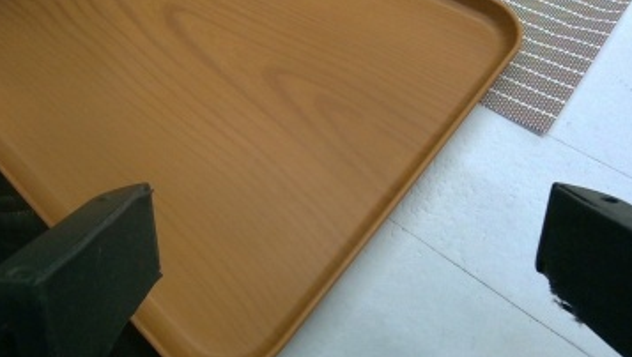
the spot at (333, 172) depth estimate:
199 mm
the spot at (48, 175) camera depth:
208 mm
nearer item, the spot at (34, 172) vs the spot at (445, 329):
the spot at (445, 329)
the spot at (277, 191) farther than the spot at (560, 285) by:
108 mm
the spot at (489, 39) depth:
234 mm
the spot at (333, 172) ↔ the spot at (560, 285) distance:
124 mm
